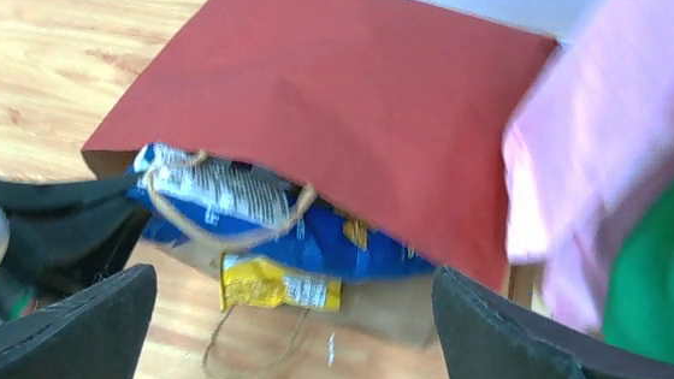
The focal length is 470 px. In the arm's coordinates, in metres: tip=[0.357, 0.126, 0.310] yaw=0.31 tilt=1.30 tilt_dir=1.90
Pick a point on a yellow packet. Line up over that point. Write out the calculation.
Yellow packet: at (255, 282)
Going straight down, the gripper lands at: (327, 375)
Offset right in the picture ≈ -0.062 m
Offset up in the picture ≈ 0.078 m
Picture right, in the arm's axes = (cos(yaw), sin(yaw)) = (cos(0.31), sin(0.31)) = (0.952, 0.305)
Picture up, in the arm's axes = (-sin(yaw), cos(yaw)) = (-0.305, 0.952)
Move = offset right × picture right + offset up × picture up = -0.062 × (0.952, 0.305) + 0.078 × (-0.305, 0.952) = (-0.083, 0.055) m
Target = tip + move = (0.357, 0.126) + (-0.083, 0.055) = (0.274, 0.181) m
Distance to move = √((-0.083)² + 0.055²) = 0.100 m
Lined up before the move (within 0.02 m)? 0.100 ≥ 0.02, so no
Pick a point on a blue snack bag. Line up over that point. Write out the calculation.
Blue snack bag: at (231, 200)
Going straight down, the gripper lands at: (327, 375)
Offset right in the picture ≈ -0.047 m
Offset up in the picture ≈ 0.077 m
Picture right, in the arm's axes = (cos(yaw), sin(yaw)) = (cos(0.31), sin(0.31)) = (0.952, 0.305)
Picture up, in the arm's axes = (-sin(yaw), cos(yaw)) = (-0.305, 0.952)
Move = offset right × picture right + offset up × picture up = -0.047 × (0.952, 0.305) + 0.077 × (-0.305, 0.952) = (-0.068, 0.059) m
Target = tip + move = (0.357, 0.126) + (-0.068, 0.059) = (0.289, 0.185) m
Distance to move = √((-0.068)² + 0.059²) = 0.090 m
Lined up before the move (within 0.02 m)? 0.090 ≥ 0.02, so no
